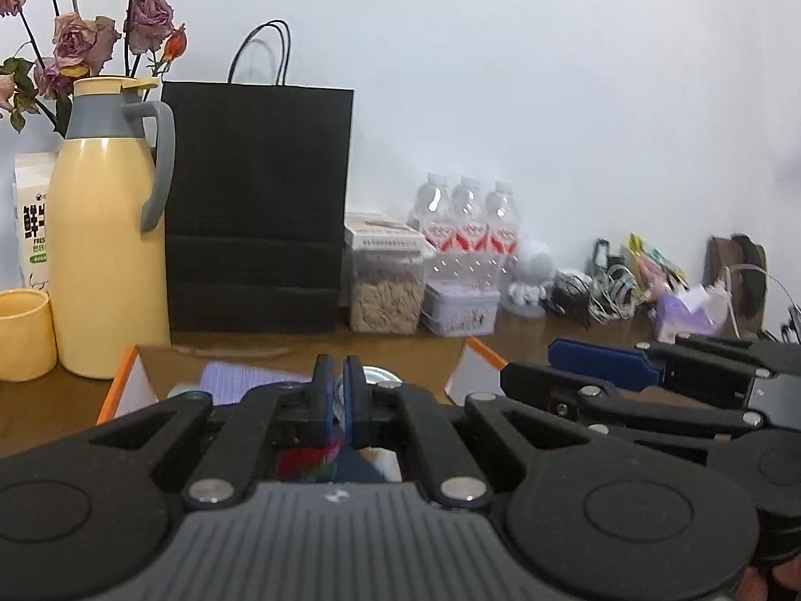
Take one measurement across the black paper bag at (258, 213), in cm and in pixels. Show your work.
Physical size ≈ 32.3 cm
Endpoints: (258, 85), (258, 331)
Size in the image = 331 - 85 = 246 px
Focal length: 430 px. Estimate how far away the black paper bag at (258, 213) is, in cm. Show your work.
Distance from the camera = focal length × physical size / size in the image = 430 × 32.3 / 246 = 56.5 cm
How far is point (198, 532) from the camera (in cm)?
4.8
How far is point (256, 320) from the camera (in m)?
0.56
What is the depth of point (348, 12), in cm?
59.5
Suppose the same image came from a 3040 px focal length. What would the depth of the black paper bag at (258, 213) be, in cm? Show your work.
Distance from the camera = focal length × physical size / size in the image = 3040 × 32.3 / 246 = 399.2 cm
